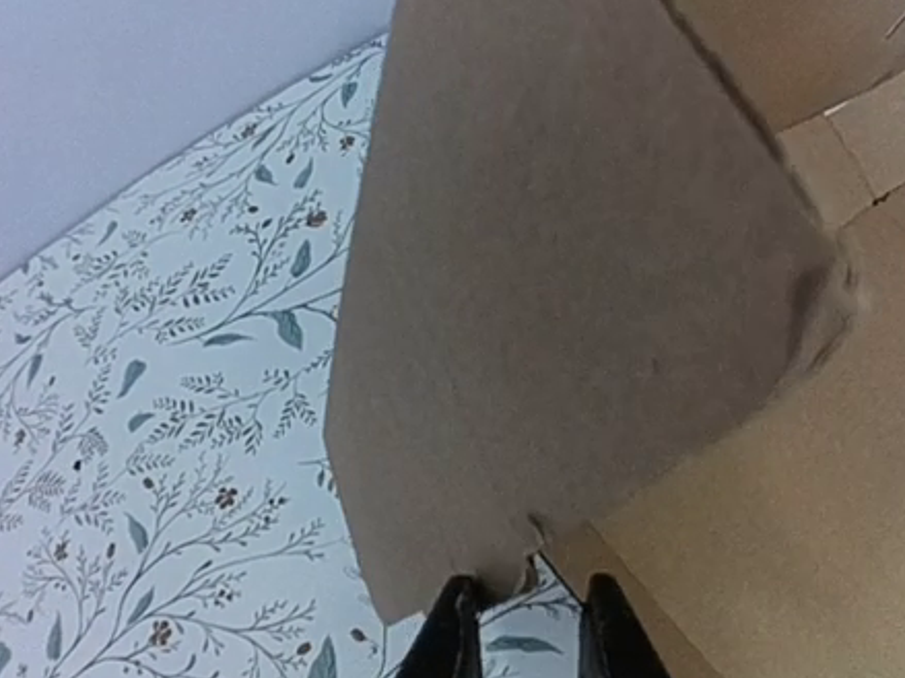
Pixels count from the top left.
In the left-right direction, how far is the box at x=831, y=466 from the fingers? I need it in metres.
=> right by 0.129 metres
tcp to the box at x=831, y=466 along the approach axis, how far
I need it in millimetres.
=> 146 millimetres
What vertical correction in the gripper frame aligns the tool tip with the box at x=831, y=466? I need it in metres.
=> down by 0.114 metres
